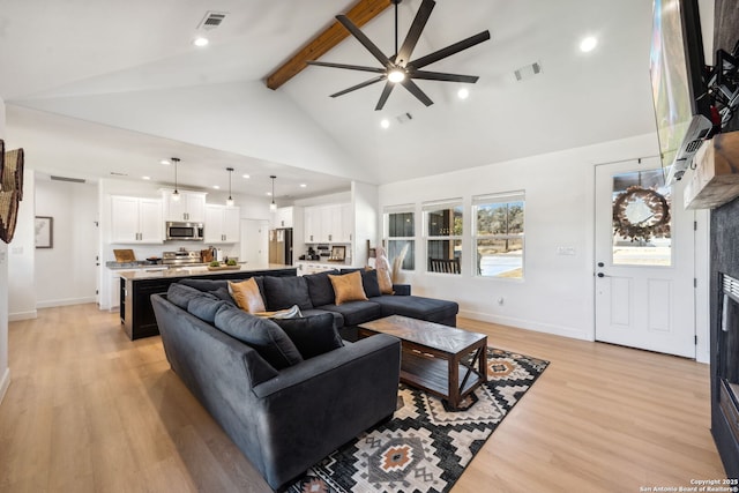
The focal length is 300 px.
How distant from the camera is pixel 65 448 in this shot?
6.12 ft

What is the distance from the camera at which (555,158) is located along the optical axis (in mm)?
4180

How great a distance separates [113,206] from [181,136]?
11.1 ft

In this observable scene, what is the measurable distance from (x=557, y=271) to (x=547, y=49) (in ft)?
9.09

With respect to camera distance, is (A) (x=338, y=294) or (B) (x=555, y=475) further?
(A) (x=338, y=294)

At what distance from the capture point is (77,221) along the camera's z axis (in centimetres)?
617

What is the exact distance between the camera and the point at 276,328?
1653 millimetres

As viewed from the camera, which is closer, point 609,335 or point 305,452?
point 305,452

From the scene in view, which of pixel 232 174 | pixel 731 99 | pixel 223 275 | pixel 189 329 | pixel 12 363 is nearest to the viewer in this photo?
pixel 731 99

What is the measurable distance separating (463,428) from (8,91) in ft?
14.8

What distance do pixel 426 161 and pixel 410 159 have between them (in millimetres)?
307

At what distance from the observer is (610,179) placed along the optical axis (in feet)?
12.4

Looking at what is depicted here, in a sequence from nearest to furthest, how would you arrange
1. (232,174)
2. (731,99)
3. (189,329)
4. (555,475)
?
1. (731,99)
2. (555,475)
3. (189,329)
4. (232,174)

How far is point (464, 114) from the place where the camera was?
4.17 meters

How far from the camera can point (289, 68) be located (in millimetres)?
3982

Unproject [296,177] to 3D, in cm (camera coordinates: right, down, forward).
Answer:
(-143, -135, 574)

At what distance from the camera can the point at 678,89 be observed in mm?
1261

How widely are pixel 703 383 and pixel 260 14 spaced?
5.25m

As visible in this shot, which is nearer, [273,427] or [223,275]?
[273,427]

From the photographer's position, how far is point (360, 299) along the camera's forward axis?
416 centimetres

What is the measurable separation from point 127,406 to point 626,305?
530 cm

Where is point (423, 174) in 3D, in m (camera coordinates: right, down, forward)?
(1.02, -1.37, 5.63)

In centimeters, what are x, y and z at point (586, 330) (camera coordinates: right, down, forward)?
(287, 112, 392)
